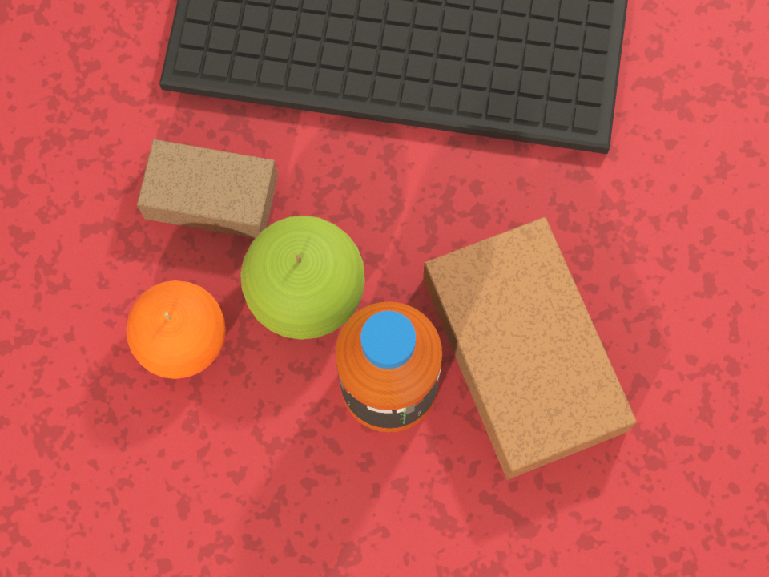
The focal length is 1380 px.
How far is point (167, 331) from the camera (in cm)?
82.5
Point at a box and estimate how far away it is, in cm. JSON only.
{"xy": [527, 348], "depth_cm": 83.8}
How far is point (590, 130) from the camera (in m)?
0.900
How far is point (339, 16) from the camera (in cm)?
92.5
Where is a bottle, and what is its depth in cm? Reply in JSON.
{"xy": [388, 365], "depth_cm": 74.8}
